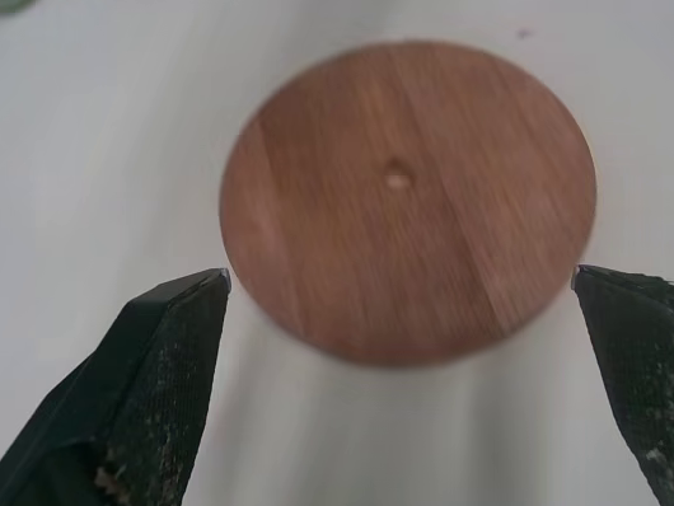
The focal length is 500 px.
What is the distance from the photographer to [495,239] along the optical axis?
17.0cm

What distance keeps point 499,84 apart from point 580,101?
3.5 cm

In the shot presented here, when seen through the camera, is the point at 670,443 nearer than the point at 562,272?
Yes

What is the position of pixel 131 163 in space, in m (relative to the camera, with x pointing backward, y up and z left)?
(-0.231, 0.041, 0.093)

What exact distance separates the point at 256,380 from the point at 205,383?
0.296 ft

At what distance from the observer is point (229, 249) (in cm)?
19.0

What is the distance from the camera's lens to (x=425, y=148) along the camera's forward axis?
0.191 meters

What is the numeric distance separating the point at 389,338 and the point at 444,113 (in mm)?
93

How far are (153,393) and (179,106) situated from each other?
0.652 ft

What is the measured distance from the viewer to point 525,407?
0.517ft

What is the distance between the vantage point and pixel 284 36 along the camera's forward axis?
9.73 inches

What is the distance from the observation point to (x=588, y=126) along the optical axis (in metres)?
0.194

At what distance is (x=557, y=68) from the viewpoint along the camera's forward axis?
0.208 m

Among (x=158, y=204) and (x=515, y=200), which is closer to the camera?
(x=515, y=200)

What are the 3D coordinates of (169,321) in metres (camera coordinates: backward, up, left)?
(-0.076, -0.010, 0.025)

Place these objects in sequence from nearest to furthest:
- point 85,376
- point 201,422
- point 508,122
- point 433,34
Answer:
1. point 85,376
2. point 201,422
3. point 508,122
4. point 433,34

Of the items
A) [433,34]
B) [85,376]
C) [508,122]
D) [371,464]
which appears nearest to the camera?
[85,376]

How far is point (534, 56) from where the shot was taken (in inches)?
8.39

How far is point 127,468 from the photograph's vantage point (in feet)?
0.207

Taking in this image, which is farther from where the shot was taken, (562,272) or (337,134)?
(337,134)

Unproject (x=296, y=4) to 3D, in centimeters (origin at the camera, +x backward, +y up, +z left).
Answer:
(-25.6, 12.8, 2.1)

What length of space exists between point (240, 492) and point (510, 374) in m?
0.095

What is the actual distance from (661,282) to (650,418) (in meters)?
0.021
